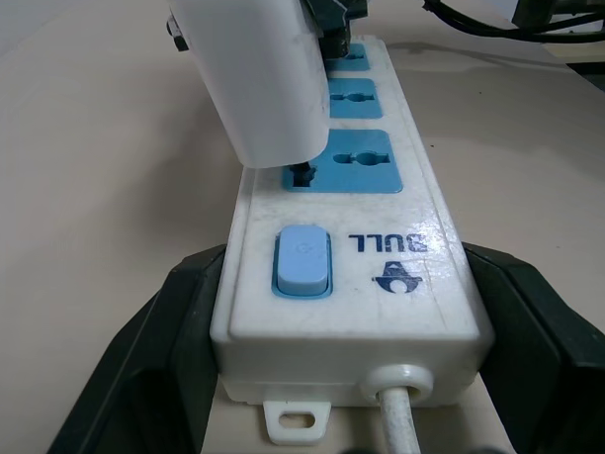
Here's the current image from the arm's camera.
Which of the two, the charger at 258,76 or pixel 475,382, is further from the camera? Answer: Pixel 475,382 is deeper.
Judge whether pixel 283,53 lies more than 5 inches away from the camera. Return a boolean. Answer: False
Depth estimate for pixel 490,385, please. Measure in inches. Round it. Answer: Somewhere near 3 inches.
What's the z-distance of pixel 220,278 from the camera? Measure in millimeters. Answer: Close to 86 millimeters.
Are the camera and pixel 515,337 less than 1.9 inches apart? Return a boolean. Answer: False
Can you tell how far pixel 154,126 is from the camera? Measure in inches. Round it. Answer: 7 inches from the camera.
